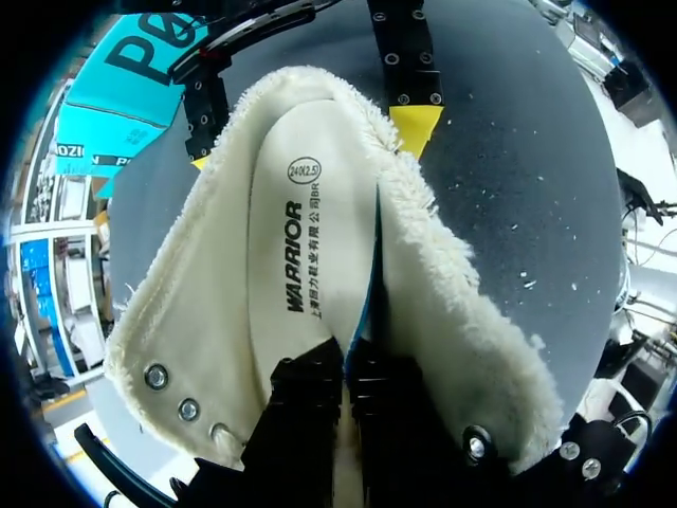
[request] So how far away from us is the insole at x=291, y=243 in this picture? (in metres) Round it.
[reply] Approx. 0.10 m
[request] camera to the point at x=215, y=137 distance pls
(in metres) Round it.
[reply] Approx. 0.08 m
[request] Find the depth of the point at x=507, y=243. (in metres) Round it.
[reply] Approx. 0.09 m
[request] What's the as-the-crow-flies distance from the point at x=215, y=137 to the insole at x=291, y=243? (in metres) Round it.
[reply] Approx. 0.06 m
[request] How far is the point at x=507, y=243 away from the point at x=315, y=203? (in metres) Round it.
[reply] Approx. 0.09 m
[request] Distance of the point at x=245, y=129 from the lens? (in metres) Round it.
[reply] Approx. 0.08 m
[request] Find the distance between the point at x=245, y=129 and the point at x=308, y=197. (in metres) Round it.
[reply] Approx. 0.04 m
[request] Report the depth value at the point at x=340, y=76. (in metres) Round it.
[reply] Approx. 0.10 m
